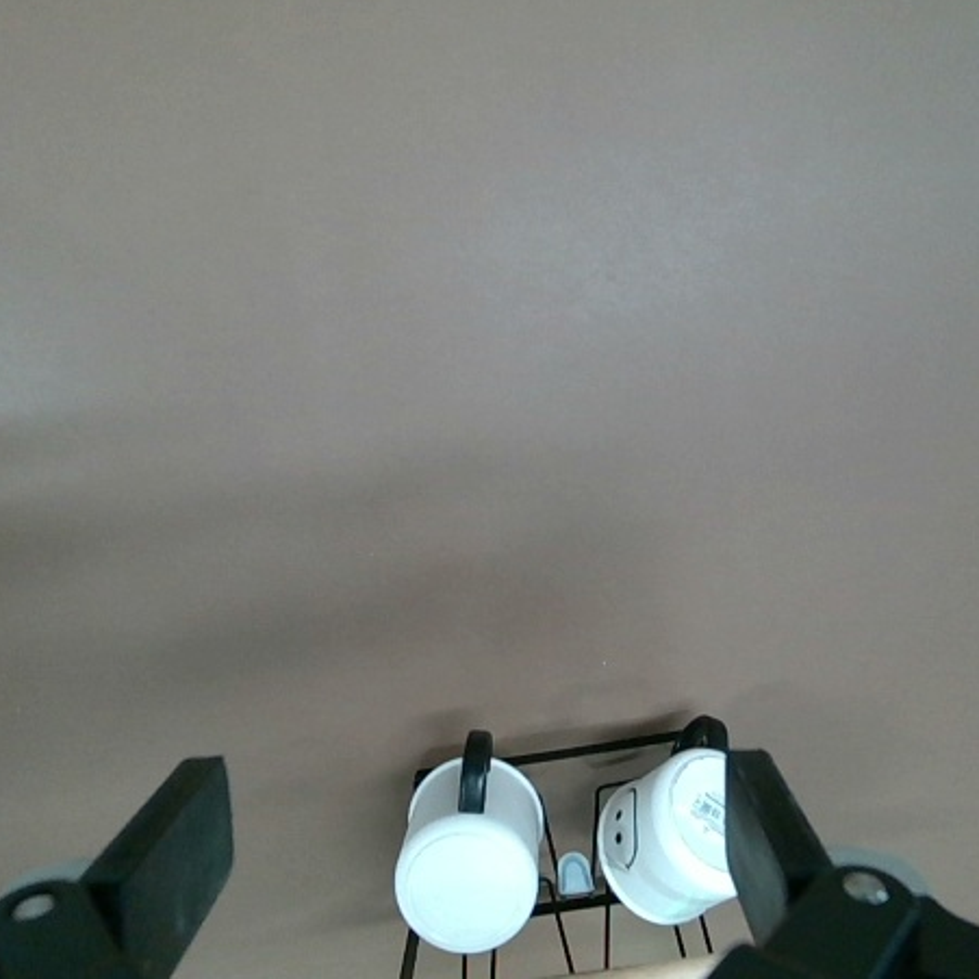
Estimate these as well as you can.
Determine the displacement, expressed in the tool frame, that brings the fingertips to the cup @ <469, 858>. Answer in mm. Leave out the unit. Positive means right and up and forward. [-25, -215, 312]
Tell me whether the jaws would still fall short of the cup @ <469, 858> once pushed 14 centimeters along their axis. yes
